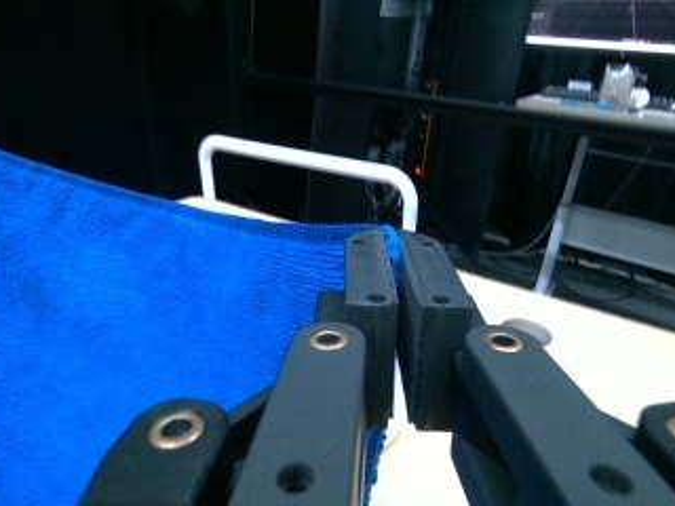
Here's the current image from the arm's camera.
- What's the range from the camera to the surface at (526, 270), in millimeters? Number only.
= 1928
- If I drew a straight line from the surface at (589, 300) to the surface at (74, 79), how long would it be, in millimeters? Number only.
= 1841
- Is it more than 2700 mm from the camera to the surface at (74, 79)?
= no
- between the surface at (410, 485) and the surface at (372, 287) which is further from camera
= surface at (410, 485)
